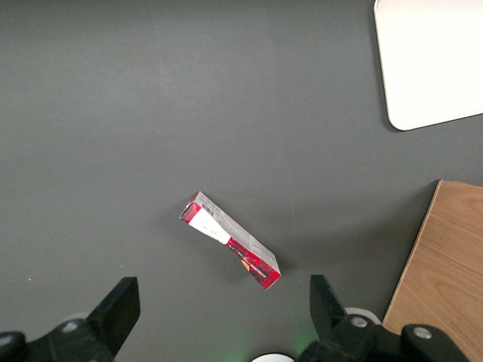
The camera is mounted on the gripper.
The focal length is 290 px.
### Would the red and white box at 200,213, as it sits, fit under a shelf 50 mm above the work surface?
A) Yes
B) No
B) No

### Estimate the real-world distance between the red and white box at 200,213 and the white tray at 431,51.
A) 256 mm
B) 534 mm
B) 534 mm

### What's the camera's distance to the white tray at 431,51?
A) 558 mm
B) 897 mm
A) 558 mm

